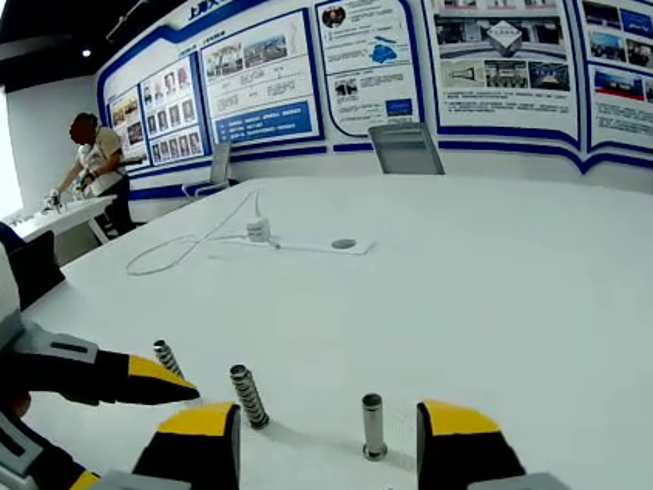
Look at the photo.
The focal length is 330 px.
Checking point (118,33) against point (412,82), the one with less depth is point (412,82).
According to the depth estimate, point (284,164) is 2.6 m from the camera.
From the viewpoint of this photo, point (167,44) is 2.6 m away.
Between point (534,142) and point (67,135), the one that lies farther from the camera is point (67,135).
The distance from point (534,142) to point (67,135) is 5.3 m.
